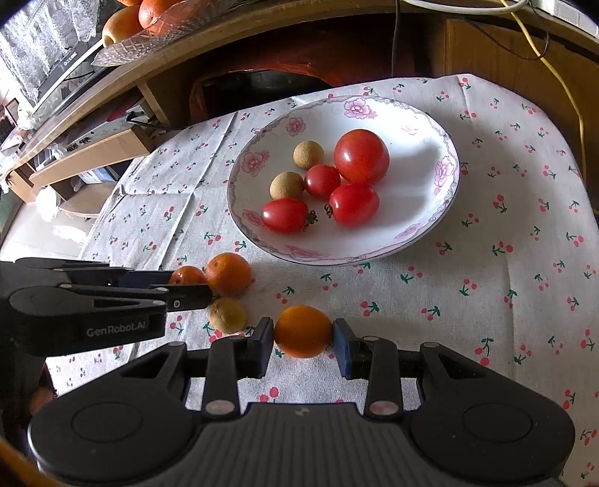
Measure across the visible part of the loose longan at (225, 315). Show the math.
True size ~ 2.6 cm
Edges: (208, 315), (247, 315)
Size in the image = 247 - 208 = 39 px
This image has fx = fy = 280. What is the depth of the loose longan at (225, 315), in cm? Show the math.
Depth = focal length * true size / size in the image = 280 * 2.6 / 39 = 18.7 cm
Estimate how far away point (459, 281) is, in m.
0.163
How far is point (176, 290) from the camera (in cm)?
16.3
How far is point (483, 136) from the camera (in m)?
0.206
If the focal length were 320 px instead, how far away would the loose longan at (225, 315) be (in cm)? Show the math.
Depth = focal length * true size / size in the image = 320 * 2.6 / 39 = 21.3 cm
